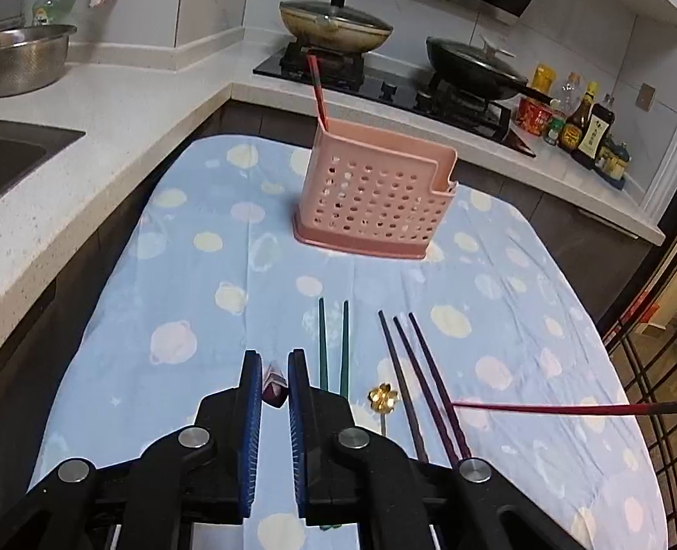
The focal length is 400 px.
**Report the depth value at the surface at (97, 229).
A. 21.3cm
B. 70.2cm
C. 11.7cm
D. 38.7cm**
D.

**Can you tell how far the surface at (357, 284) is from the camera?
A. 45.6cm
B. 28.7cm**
A.

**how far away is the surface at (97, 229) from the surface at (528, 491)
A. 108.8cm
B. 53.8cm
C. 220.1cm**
B.

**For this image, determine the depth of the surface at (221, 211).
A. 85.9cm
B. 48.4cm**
B.

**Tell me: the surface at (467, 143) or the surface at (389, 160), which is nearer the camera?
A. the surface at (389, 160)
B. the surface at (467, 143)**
A.

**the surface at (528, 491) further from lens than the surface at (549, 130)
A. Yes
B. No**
B.

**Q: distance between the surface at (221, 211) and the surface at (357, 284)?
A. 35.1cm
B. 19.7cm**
B.

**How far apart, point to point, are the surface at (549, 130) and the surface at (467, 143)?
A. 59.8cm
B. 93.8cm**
A.

